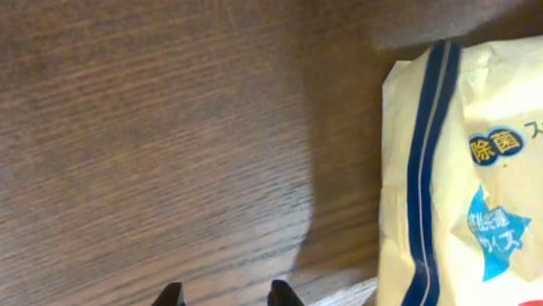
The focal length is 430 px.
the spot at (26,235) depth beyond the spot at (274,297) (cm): 4
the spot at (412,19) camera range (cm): 16
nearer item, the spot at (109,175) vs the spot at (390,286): spot at (109,175)
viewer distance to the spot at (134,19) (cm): 12
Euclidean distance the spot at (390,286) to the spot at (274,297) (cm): 10
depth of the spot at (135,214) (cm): 14
